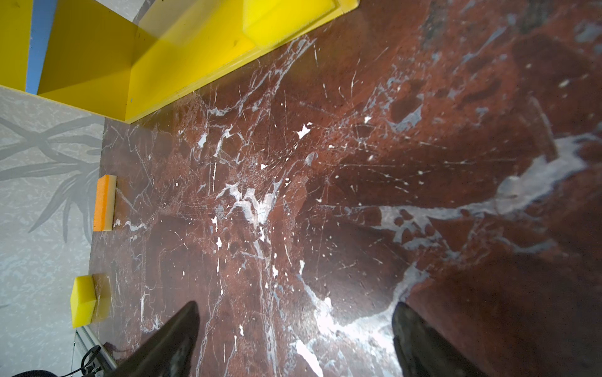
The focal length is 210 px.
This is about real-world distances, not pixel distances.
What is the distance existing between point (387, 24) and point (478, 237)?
132mm

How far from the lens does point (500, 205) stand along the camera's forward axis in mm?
99

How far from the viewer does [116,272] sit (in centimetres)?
42.8

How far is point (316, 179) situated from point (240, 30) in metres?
0.17

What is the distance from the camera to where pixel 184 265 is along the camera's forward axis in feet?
0.88

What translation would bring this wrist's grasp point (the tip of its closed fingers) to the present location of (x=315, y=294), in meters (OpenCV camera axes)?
(0.017, 0.020, 0.059)

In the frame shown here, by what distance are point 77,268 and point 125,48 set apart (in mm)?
573

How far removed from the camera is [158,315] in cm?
29.8

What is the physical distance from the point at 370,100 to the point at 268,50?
12.1 centimetres

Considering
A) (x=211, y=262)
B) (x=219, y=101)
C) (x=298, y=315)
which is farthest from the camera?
(x=219, y=101)

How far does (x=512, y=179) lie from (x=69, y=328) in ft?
3.06

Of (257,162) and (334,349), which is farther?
(257,162)

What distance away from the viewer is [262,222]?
7.57 inches

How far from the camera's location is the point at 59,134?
58.9 centimetres

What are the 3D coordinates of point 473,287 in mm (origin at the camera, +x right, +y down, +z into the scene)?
(87, 44, 102)

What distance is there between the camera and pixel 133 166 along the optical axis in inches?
16.70

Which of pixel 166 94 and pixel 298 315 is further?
pixel 166 94

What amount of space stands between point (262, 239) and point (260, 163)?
0.215 feet

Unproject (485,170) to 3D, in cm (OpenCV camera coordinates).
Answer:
(9.4, -0.9, 10.4)

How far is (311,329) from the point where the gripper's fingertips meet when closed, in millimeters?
73

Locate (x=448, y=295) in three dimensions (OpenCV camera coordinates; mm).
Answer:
(79, 50, 108)

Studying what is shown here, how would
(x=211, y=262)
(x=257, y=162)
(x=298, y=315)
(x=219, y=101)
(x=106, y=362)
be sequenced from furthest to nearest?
(x=106, y=362), (x=219, y=101), (x=211, y=262), (x=257, y=162), (x=298, y=315)

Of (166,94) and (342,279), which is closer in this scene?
(342,279)

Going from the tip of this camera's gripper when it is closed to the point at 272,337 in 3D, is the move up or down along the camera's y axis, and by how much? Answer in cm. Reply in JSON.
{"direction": "down", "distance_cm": 6.1}

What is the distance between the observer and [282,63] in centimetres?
19.6

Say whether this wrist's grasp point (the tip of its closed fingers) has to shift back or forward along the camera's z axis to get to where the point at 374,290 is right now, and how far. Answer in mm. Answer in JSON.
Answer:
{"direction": "forward", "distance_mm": 35}

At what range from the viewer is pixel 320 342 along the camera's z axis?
14.7 centimetres
